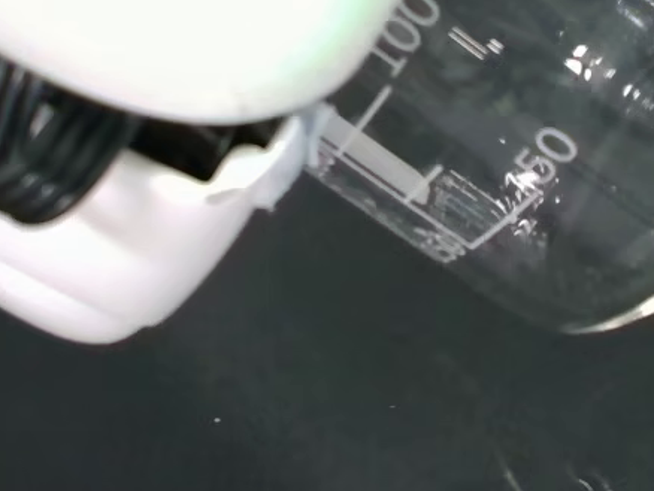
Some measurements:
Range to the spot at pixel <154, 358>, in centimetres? 23.8 cm
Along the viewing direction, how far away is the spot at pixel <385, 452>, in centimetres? 25.6 cm
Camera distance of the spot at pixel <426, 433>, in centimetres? 26.2 cm
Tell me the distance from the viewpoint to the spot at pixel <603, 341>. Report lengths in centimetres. 29.3 cm
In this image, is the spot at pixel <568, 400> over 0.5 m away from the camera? No
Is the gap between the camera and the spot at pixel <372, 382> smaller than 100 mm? No
